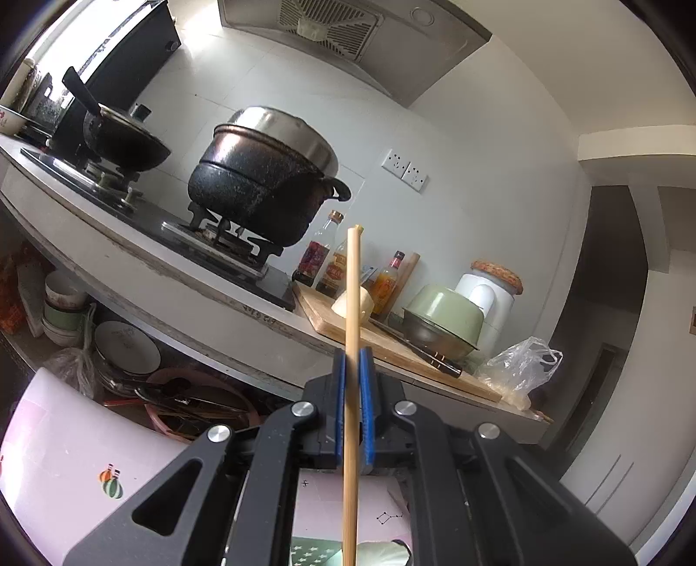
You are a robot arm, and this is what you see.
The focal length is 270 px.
Question: closer to camera: the spot at pixel (542, 270) or the spot at pixel (352, 362)?
Answer: The spot at pixel (352, 362)

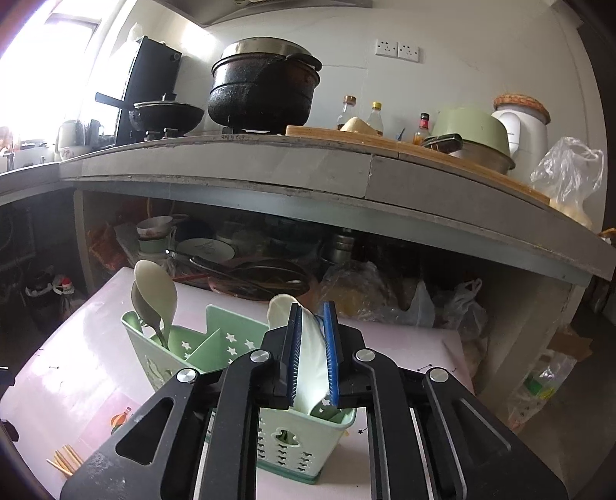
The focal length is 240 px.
Question: closer to camera: the spot at pixel (137, 184) or the spot at pixel (159, 386)?
Answer: The spot at pixel (159, 386)

